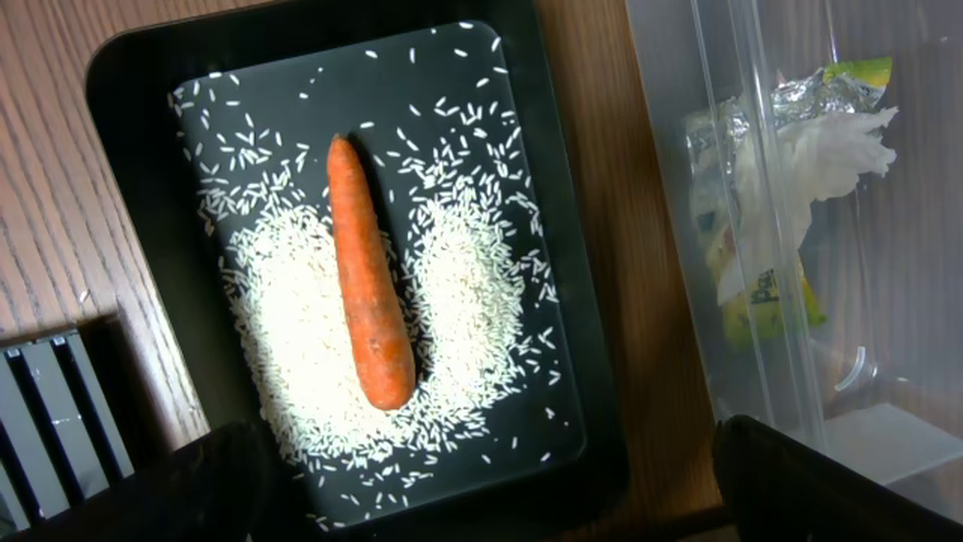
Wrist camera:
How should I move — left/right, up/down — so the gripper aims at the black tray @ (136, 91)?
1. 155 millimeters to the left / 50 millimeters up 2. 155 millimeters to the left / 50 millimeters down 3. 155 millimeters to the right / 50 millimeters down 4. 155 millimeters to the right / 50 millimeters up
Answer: 1
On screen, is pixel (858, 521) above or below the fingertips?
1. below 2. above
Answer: 1
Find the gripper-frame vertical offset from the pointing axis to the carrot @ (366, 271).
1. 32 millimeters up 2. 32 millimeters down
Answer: 2
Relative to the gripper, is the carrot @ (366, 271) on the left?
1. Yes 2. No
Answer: 1
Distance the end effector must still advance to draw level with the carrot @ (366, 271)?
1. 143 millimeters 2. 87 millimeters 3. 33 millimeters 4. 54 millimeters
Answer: 1
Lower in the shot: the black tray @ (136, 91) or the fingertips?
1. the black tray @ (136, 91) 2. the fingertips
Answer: 2
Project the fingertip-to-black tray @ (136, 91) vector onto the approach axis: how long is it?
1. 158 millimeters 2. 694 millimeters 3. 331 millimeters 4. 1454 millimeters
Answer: 1
